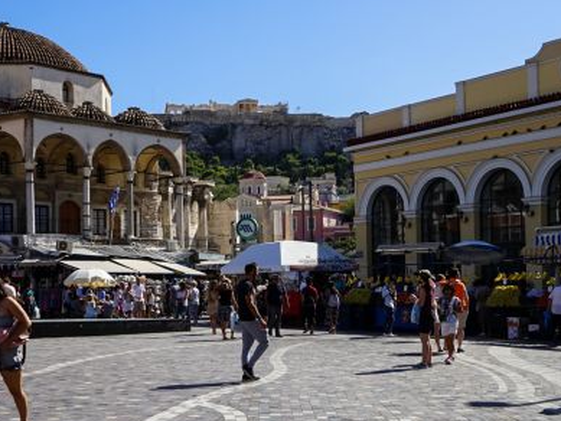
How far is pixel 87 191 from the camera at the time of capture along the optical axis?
49959mm

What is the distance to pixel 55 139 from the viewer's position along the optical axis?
53426 mm

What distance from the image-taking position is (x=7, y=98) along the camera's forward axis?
53.5 m

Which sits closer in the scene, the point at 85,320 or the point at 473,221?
the point at 85,320

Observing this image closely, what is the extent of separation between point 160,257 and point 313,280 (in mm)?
15662

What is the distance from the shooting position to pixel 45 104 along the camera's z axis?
4962 cm

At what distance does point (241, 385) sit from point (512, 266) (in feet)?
71.2

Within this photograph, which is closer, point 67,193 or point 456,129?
point 456,129

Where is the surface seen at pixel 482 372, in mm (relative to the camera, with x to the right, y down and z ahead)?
(3324, 2677, 15368)

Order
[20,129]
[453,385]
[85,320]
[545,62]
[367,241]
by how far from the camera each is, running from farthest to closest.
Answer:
[20,129] → [367,241] → [545,62] → [85,320] → [453,385]

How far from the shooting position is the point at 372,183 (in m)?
39.9

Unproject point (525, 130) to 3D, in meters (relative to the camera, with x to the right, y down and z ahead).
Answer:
(8.54, -2.76, 33.16)

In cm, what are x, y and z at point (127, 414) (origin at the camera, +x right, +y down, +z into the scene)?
(-175, 234, 1059)

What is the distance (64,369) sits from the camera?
53.0ft

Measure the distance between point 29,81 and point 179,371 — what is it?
136ft

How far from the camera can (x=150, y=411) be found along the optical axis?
1085 centimetres

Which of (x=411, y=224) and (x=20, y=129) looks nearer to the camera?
(x=411, y=224)

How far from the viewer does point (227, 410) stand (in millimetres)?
10953

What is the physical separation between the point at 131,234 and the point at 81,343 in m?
31.0

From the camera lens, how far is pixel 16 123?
160ft

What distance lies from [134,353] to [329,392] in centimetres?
825

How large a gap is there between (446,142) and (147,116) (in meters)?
24.4

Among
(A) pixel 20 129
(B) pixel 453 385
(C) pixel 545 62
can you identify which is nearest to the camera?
(B) pixel 453 385
